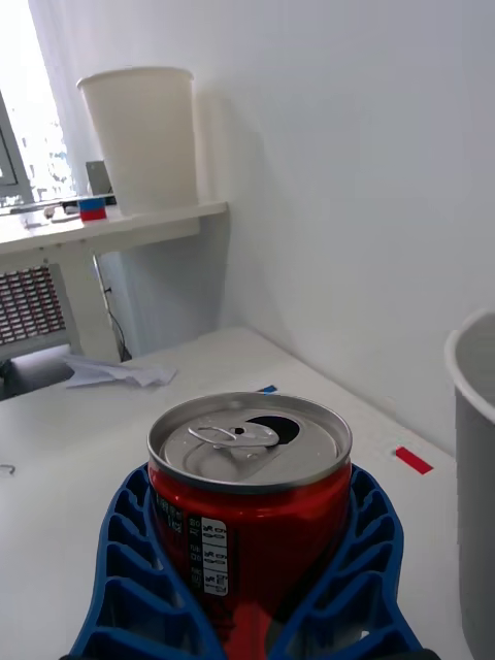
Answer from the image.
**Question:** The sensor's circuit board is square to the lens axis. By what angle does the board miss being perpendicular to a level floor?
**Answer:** 23 deg

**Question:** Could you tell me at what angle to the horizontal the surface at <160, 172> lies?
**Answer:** 80 deg

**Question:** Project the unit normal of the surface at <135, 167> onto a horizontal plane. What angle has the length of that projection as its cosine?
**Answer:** 11 deg

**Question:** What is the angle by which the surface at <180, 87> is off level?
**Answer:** 74 deg

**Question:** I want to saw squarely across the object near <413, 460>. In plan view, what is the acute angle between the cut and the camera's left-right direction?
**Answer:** 23 deg

